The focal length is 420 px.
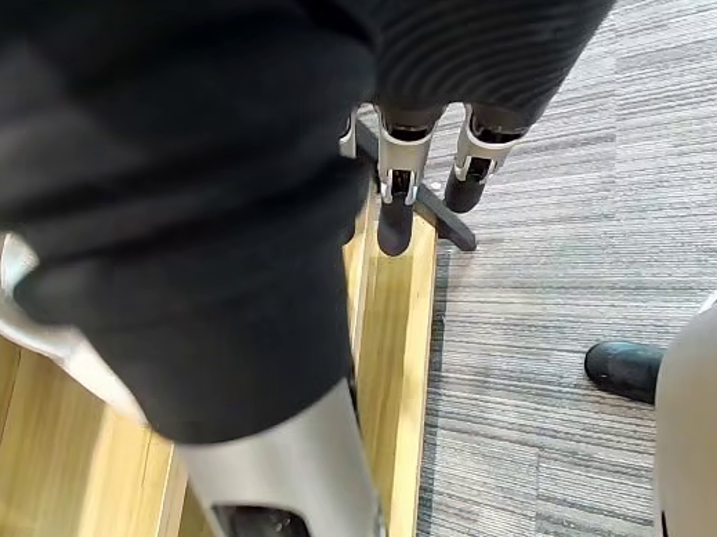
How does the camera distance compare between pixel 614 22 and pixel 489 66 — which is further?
pixel 614 22

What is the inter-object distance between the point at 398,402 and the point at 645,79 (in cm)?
51.8

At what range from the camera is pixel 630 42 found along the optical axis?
535 millimetres

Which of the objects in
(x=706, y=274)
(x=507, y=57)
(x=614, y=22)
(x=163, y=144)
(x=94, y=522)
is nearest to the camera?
(x=163, y=144)

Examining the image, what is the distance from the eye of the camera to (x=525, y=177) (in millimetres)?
574

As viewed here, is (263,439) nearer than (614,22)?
Yes

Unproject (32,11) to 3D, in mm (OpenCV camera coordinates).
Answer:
(-27, -21, 34)

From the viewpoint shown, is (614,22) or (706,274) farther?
(614,22)

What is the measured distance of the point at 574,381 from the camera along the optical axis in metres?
0.500

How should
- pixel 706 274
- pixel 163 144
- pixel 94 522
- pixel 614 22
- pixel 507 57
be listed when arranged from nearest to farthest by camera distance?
1. pixel 163 144
2. pixel 507 57
3. pixel 94 522
4. pixel 706 274
5. pixel 614 22

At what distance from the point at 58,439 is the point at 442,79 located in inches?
13.82

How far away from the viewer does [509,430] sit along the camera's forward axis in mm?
529

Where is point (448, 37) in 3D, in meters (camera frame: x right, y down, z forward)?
(0.014, -0.035, 0.062)

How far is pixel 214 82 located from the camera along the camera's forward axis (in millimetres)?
40

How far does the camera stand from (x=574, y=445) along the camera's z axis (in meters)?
0.488

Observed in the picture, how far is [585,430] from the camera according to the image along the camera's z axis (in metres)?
0.485

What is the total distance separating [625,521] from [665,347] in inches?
7.75

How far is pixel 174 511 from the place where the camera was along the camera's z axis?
0.780ft

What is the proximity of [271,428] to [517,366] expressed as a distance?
539 mm

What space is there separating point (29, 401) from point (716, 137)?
729mm

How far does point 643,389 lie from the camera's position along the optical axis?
449mm

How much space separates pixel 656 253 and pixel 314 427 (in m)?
0.550

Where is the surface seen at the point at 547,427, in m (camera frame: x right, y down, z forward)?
(0.233, 0.196, 0.507)
